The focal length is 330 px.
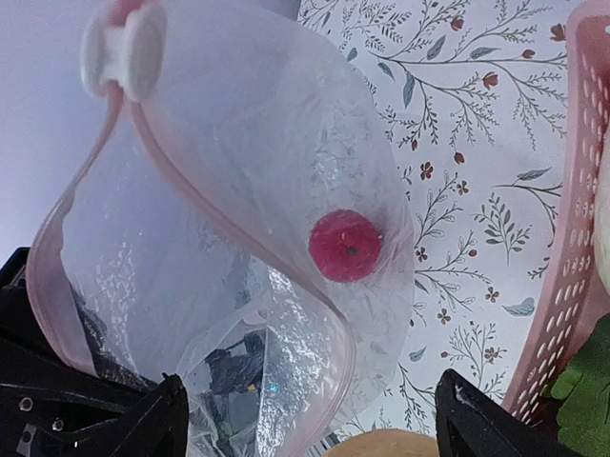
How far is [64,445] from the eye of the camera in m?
0.095

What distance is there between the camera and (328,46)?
43.9cm

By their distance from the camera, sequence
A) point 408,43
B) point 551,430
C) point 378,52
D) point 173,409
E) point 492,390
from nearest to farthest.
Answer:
point 173,409 → point 551,430 → point 492,390 → point 408,43 → point 378,52

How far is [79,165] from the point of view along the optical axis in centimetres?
51.3

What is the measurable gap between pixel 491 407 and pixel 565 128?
0.206 metres

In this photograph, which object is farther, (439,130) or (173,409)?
(439,130)

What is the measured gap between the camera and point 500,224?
0.728 feet

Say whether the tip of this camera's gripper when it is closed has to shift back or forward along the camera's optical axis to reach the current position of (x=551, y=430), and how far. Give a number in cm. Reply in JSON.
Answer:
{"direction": "forward", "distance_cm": 2.4}

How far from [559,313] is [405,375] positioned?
20.5 cm

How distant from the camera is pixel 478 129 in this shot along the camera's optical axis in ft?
0.777

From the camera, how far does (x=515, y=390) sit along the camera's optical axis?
0.416 feet

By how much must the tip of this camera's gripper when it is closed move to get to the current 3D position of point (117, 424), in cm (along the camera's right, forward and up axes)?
(-4.8, -3.3, 0.3)

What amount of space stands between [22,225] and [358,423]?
27.73 inches

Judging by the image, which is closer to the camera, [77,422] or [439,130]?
[77,422]

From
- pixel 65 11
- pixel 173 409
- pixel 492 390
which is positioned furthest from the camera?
pixel 65 11

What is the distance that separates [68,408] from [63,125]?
0.580 meters

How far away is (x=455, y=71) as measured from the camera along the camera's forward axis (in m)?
0.253

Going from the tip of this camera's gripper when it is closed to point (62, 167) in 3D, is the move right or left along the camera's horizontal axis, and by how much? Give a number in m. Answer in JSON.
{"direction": "left", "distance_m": 0.471}

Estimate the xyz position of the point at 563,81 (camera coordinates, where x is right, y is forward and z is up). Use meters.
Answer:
(0.184, 0.166, 0.104)

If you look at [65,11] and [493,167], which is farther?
[65,11]

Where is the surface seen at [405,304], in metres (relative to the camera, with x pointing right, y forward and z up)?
(0.099, 0.309, -0.078)

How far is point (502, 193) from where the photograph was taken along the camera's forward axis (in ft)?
0.722

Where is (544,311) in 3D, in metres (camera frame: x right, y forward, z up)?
(0.111, 0.120, -0.040)

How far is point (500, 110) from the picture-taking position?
217mm

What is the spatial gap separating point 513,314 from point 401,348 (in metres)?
0.132

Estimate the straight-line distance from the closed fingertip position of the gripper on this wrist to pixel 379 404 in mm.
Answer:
293

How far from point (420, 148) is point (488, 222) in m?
0.103
